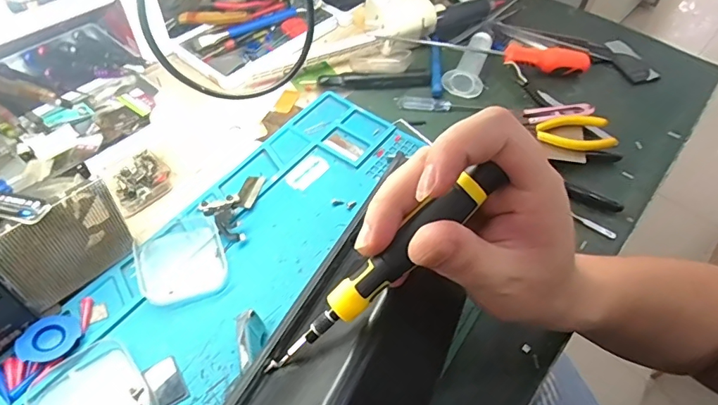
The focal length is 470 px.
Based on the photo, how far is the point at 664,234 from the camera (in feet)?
5.004

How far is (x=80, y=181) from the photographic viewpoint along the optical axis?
324 mm

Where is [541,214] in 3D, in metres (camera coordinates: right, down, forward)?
(0.078, 0.005, 0.202)

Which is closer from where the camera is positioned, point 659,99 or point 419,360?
point 419,360

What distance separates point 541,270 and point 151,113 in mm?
414

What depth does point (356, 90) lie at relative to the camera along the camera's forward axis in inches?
20.36

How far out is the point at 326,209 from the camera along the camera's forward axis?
420mm

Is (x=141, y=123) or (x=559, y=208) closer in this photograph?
(x=559, y=208)

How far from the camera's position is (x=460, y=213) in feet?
0.671

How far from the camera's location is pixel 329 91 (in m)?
0.502

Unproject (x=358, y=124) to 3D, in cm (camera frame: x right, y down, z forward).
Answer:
(0.0, -8.0, 48.4)

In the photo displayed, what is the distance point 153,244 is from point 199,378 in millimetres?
118

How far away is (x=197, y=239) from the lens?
1.263 ft

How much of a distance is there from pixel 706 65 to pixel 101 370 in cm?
69.8

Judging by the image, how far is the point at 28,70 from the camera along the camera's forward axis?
50.7cm

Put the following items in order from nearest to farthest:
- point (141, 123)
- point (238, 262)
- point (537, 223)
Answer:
point (537, 223), point (238, 262), point (141, 123)

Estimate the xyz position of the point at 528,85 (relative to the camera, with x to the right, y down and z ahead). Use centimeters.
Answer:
(18.8, -13.0, 52.7)

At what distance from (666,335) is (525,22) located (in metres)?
0.472

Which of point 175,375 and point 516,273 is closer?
point 516,273

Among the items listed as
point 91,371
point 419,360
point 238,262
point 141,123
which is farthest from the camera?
point 141,123

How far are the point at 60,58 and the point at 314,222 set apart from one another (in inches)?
13.78

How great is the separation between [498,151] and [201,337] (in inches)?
10.12

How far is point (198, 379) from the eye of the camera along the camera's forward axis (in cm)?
32.3
